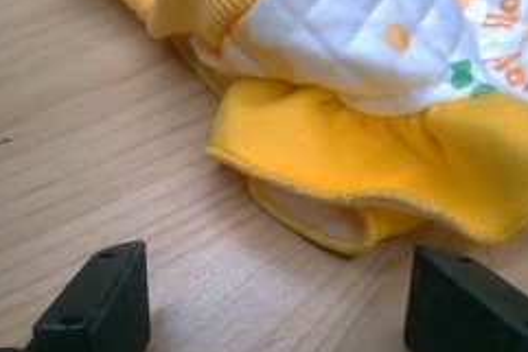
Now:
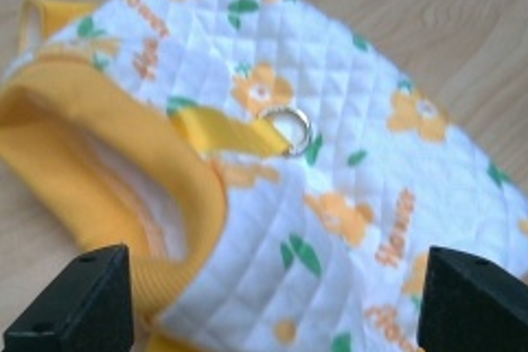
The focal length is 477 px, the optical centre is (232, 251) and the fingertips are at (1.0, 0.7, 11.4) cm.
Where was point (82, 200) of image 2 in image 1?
out of view
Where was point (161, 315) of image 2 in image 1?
[248, 12]
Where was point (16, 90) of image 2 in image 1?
out of view
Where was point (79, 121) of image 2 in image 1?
out of view
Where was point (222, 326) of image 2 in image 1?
[324, 20]
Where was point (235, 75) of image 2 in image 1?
out of view
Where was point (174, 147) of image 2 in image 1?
out of view
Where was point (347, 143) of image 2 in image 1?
out of view
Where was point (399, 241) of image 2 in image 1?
[514, 2]
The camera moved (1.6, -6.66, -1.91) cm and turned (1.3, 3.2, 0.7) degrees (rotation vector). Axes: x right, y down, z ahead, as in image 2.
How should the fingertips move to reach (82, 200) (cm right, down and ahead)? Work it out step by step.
Match in image 1: out of view, so can't triangulate
Depth ≈ 16.5 cm
Right of the camera = (x - centre x) × depth / focal length = (82 - 232) × 16.5 / 477 = -5.2 cm
Down from the camera = (y - centre y) × depth / focal length = (200 - 251) × 16.5 / 477 = -1.8 cm
From the fingertips = (right, down, depth) - fingertips = (-5.2, -1.8, 16.5) - (1.0, 0.7, 11.4) = (-6.2, -2.5, 5.1) cm
Between the fingers? no
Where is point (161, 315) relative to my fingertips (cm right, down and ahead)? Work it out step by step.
Match in image 1: (248, 12)
Lens distortion: small
Corrected for the turn = (248, 12) rotated by (-1.3, -3.2, -0.7) degrees = (218, 25)
Parallax in y = 25 - 315 = -290 px
Pixels from centre = 25 - 251 = -226 px
Depth = (focal length × move down - pixels from centre × move ahead) / parallax = (477 × (-6.66) - (-226) × (-1.91)) / (-290) = (-3176.82 - 431.66) / (-290) = -3608.48 / (-290) = 12.4 cm
Right of the camera = (x - centre x) × depth / focal length = (161 - 232) × 12.4 / 477 = -1.8 cm
Down from the camera = (y - centre y) × depth / focal length = (315 - 251) × 12.4 / 477 = 1.7 cm
From the fingertips = (right, down, depth) - fingertips = (-1.8, 1.7, 12.4) - (1.0, 0.7, 11.4) = (-2.8, 1.0, 1.0) cm
Between the fingers? maybe
